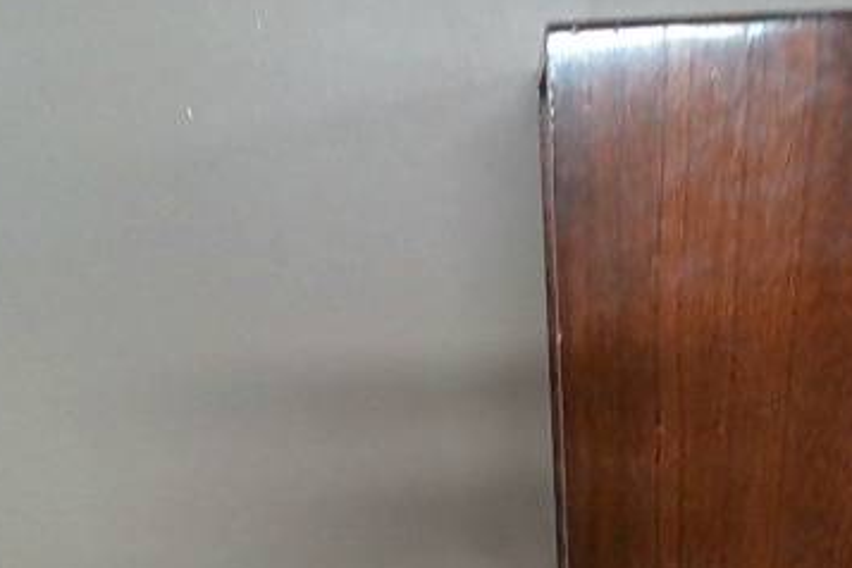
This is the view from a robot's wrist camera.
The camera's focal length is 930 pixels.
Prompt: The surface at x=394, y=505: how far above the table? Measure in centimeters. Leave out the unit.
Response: 0.0

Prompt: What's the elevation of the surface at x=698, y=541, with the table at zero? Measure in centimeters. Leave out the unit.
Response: 20.9

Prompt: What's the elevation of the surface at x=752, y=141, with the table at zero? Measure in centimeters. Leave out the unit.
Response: 21.0

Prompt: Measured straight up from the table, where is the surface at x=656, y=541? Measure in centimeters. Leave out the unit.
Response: 20.9

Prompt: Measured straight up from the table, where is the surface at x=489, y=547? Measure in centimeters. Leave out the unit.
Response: 0.0

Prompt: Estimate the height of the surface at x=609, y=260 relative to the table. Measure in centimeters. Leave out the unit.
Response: 21.0

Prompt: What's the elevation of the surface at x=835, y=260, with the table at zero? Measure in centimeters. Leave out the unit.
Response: 21.0

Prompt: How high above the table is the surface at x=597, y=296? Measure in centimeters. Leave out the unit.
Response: 21.0

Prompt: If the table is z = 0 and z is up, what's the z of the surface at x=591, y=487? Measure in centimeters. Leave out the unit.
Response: 20.9

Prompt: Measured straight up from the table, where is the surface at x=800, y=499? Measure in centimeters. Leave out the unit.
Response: 20.9

